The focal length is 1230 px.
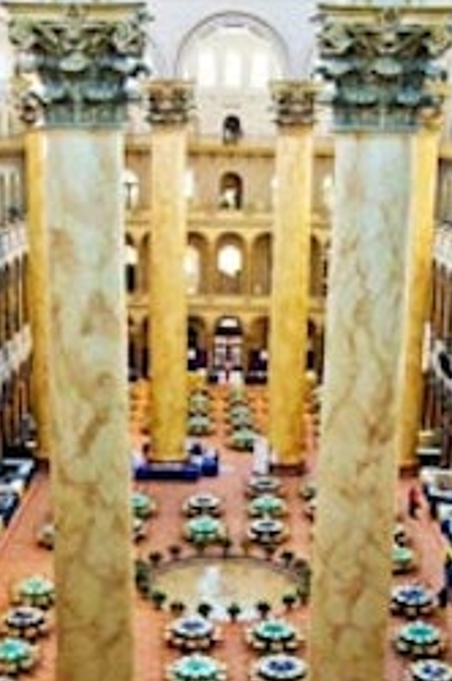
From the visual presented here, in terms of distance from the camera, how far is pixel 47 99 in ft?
47.2

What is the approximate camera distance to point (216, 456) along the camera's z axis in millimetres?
37326

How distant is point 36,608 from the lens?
25085 millimetres

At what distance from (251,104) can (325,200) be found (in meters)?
4.87

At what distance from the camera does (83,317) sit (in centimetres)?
1476

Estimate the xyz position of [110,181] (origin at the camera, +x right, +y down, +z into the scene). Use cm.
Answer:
(-135, -182, 1466)

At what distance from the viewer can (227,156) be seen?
166ft

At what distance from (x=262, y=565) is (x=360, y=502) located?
14.0 m

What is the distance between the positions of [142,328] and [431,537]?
22291 mm

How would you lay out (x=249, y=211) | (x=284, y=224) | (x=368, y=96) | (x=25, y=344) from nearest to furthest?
1. (x=368, y=96)
2. (x=284, y=224)
3. (x=25, y=344)
4. (x=249, y=211)

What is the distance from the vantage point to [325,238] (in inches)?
1927

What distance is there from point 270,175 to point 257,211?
1573mm

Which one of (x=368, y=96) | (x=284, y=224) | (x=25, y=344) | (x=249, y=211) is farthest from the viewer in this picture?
(x=249, y=211)

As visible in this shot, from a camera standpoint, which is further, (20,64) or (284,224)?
(284,224)

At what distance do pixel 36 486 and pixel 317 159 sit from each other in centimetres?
2019

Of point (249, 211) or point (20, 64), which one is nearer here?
point (20, 64)

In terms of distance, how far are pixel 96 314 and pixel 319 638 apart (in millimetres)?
5131

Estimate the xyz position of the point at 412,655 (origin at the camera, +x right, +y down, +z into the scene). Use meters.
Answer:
(3.69, 6.18, 23.70)

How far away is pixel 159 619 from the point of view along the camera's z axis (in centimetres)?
2536

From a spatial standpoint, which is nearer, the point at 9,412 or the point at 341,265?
the point at 341,265

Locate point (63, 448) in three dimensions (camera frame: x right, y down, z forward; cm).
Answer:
(-201, 134, 1521)

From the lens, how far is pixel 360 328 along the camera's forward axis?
1487 centimetres

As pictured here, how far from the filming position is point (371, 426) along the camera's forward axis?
49.3ft
